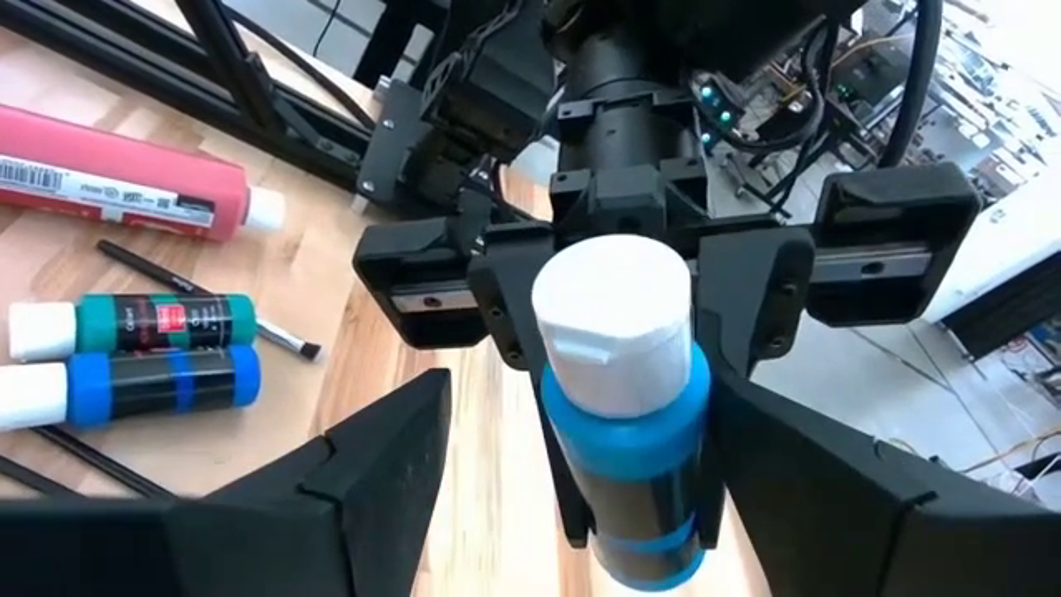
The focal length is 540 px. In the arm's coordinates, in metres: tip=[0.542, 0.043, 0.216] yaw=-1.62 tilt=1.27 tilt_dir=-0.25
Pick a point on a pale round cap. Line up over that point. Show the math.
Pale round cap: pixel (614, 284)
Where the gripper would land: (582, 392)
Offset right in the image ≈ -0.012 m (as if seen from straight overhead; perspective puts the point's pixel right of the landing spot)
Offset up in the image ≈ 0.001 m
Image right, in the arm's axes = (cos(yaw), sin(yaw)) = (cos(-1.62), sin(-1.62)) = (-0.049, -0.999)
Image up, in the arm's axes = (-sin(yaw), cos(yaw)) = (0.999, -0.049)
Move = offset right · image right + offset up · image up = -0.012 · (-0.049, -0.999) + 0.001 · (0.999, -0.049) = (0.002, 0.012) m
New position = tip + move = (0.542, 0.043) + (0.002, 0.012) = (0.544, 0.055) m
Distance to move = √(0.002² + 0.012²) = 0.012 m
Already lined up (within 0.02 m)? 0.012 < 0.02, so yes
